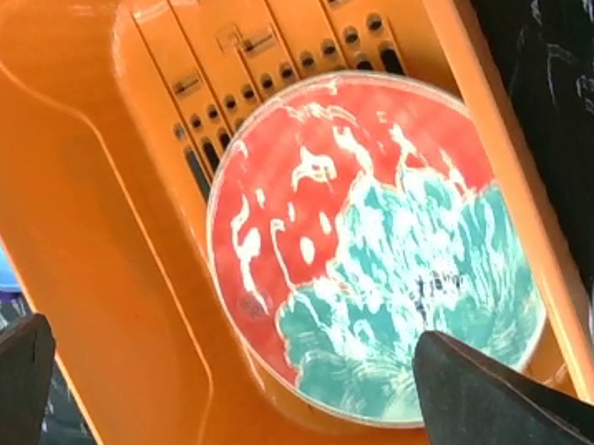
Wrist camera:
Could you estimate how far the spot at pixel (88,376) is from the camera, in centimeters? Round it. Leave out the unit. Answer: 38
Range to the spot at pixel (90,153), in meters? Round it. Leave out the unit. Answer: 0.44
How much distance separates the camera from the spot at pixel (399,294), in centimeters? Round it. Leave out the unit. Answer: 41
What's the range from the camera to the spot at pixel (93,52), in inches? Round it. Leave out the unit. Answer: 18
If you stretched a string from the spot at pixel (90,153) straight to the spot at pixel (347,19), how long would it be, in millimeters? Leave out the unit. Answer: 193
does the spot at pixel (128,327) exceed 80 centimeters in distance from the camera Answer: No.
